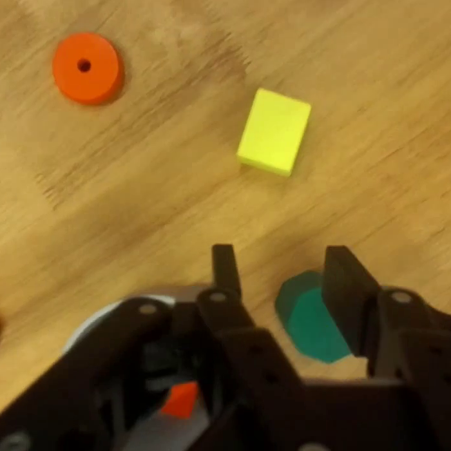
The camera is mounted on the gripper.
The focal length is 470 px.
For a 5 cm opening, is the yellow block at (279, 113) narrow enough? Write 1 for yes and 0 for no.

1

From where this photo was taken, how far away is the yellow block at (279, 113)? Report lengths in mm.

Approx. 232 mm

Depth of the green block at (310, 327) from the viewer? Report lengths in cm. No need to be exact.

Approx. 23 cm

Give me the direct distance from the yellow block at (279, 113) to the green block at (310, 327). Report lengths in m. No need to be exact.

Approx. 0.11 m

